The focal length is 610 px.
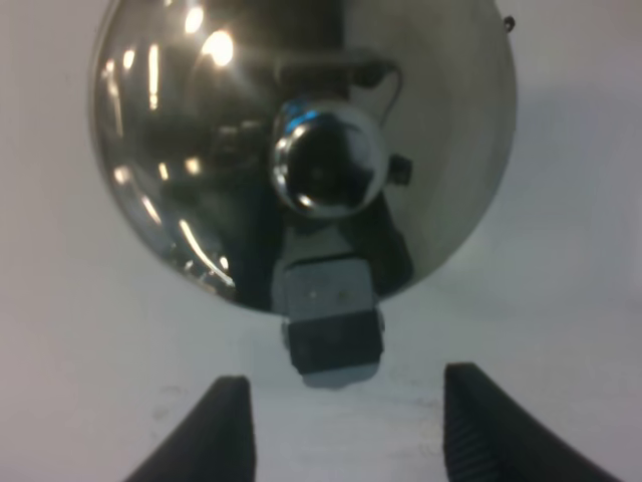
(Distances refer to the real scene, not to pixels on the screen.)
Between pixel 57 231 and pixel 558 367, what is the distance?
0.202 m

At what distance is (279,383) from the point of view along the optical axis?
24.2 cm

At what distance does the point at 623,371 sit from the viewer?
10.35 inches

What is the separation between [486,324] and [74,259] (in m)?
0.156

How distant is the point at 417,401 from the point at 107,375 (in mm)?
123

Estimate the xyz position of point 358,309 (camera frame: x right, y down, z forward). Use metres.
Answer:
(0.007, 0.014, 0.122)

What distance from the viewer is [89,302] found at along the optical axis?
21.7 cm

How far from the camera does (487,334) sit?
24.6cm

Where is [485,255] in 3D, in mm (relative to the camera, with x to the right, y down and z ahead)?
(61, 5, 232)

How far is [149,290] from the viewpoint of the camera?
0.717 feet

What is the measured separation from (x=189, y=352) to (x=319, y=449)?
0.072 meters

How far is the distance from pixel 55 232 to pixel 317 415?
0.402ft

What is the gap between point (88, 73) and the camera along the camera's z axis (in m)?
0.187

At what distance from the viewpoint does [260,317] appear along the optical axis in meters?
0.229

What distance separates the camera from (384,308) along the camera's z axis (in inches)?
9.27

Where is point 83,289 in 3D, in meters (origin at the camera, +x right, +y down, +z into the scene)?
(-0.084, 0.017, 0.215)

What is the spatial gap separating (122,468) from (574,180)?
207 millimetres

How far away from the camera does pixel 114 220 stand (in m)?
0.207
